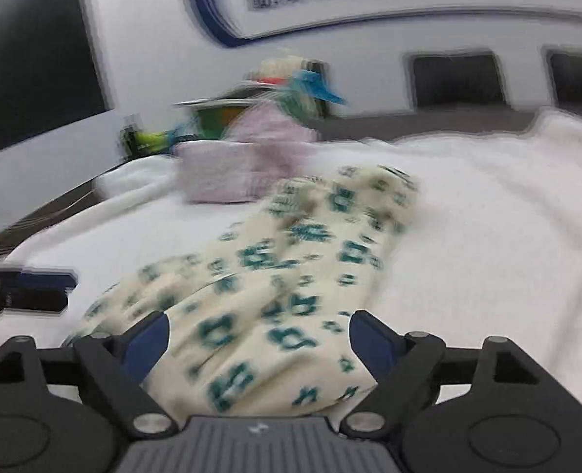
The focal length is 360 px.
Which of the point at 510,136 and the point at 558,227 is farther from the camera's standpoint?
the point at 510,136

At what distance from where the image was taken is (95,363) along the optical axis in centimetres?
7.2

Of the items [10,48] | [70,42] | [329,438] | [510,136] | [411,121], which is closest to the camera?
[329,438]

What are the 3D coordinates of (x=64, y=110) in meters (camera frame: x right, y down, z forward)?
(-1.465, -0.825, 1.955)

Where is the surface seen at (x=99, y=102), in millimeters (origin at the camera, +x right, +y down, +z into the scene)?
(-1361, -969, 2247)

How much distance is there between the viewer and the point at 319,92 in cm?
86.8

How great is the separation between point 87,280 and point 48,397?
38.6 centimetres

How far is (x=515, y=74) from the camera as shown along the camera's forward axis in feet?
6.564

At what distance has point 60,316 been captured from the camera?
1.051 feet

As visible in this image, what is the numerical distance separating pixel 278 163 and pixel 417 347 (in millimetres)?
480

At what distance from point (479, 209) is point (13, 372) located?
416 millimetres

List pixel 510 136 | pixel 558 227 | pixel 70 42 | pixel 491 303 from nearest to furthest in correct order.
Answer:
1. pixel 491 303
2. pixel 558 227
3. pixel 510 136
4. pixel 70 42

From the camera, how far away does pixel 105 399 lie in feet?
0.199

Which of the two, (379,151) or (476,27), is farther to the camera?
(476,27)

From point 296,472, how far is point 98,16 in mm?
3035

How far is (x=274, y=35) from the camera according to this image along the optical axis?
2376 mm

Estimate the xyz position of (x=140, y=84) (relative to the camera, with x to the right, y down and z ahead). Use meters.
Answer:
(-1.204, -1.243, 2.613)

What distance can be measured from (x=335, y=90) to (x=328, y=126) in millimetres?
1691

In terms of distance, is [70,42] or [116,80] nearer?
[70,42]

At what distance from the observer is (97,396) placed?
2.53 inches

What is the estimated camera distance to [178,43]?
2571mm

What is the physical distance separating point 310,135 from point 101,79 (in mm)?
2351

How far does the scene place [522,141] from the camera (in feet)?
1.772
